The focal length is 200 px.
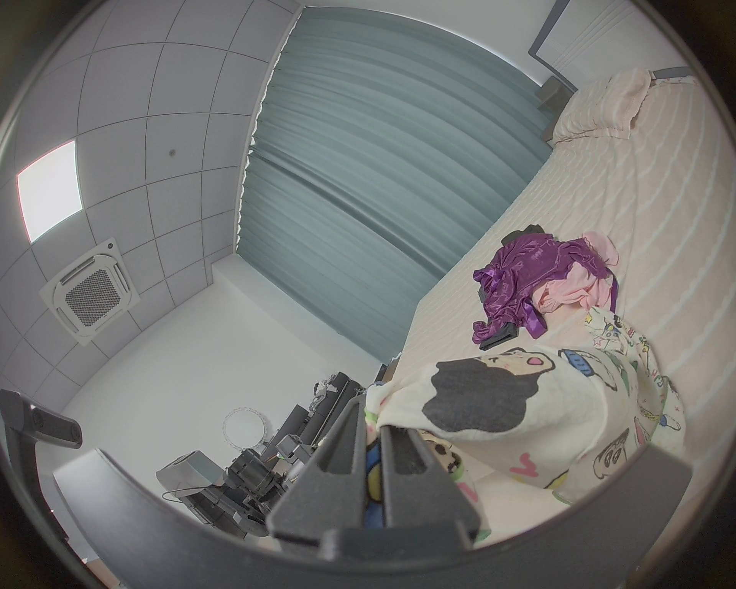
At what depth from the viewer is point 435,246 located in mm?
1651

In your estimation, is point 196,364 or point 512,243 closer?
point 512,243

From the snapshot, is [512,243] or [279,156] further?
[279,156]

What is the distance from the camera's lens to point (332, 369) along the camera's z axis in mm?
2468

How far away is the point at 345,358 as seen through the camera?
2.581m

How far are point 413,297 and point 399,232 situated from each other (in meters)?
0.680

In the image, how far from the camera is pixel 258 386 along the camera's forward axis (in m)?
2.135

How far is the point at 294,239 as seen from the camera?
2210 millimetres

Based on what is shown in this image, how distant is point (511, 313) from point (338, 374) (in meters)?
2.275

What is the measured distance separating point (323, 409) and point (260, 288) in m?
1.810

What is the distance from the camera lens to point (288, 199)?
1955 millimetres

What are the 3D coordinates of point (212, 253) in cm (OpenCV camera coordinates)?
(-219.8, -59.2, 235.3)

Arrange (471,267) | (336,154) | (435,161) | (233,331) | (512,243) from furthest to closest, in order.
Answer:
1. (233,331)
2. (336,154)
3. (435,161)
4. (471,267)
5. (512,243)

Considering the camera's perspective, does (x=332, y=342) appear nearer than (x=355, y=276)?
No

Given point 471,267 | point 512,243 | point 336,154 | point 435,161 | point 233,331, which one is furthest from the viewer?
point 233,331

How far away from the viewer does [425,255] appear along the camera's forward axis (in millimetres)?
1734

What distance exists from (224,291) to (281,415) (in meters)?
1.980

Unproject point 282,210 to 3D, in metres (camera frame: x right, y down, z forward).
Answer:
(-0.969, -0.963, 2.054)

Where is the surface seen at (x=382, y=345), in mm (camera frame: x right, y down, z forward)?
(208, 679, 2613)

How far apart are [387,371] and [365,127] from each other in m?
2.817

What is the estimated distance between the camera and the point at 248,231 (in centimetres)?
244.3

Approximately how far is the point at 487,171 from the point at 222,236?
314.9cm

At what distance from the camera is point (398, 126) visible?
123.6 cm
